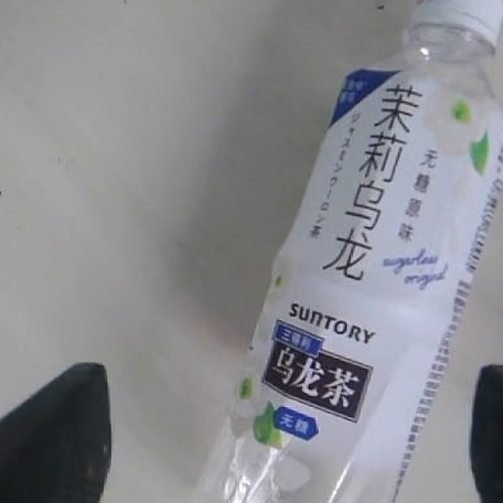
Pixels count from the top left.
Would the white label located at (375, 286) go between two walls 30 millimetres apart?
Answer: no
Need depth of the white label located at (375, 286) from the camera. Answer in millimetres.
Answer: about 179 millimetres
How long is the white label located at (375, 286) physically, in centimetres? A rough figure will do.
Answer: about 12 centimetres
